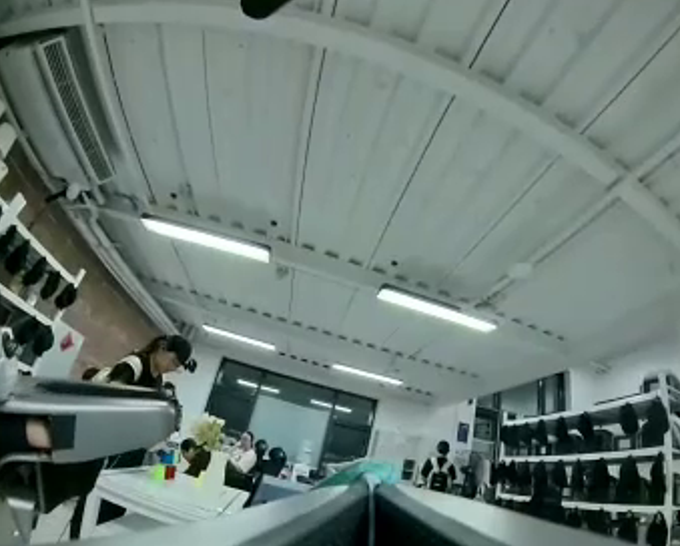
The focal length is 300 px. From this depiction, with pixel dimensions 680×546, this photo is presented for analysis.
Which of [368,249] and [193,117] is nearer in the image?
[193,117]

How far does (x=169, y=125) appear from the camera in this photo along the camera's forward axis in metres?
2.147

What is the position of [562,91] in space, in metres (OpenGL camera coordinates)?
(1.118, 1.017, -1.285)

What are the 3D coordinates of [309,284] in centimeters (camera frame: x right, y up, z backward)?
(-35.4, -12.5, -356.7)

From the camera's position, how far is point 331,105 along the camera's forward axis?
1800 millimetres

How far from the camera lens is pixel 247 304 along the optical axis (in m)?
4.459

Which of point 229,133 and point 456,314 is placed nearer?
point 229,133

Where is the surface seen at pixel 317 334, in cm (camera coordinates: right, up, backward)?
(-35.4, -94.5, -465.3)

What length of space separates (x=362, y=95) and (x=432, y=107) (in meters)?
0.403

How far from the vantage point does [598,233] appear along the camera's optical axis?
1849mm

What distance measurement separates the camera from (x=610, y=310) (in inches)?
95.15

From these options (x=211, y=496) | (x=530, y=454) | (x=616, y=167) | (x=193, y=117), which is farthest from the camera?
(x=530, y=454)

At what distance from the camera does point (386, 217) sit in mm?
2449

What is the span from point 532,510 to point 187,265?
4617mm

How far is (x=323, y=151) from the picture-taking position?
2.090 metres

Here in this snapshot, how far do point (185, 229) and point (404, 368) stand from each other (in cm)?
380.2

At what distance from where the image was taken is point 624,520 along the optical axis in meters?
1.116

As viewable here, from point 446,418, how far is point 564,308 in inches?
133.97

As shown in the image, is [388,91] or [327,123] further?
[327,123]

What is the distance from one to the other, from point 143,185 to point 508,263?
344.1cm

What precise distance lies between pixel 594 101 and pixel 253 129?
206.9 centimetres

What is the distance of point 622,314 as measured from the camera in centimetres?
240.4

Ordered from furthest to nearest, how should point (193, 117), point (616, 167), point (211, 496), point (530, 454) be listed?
point (530, 454) > point (193, 117) > point (616, 167) > point (211, 496)
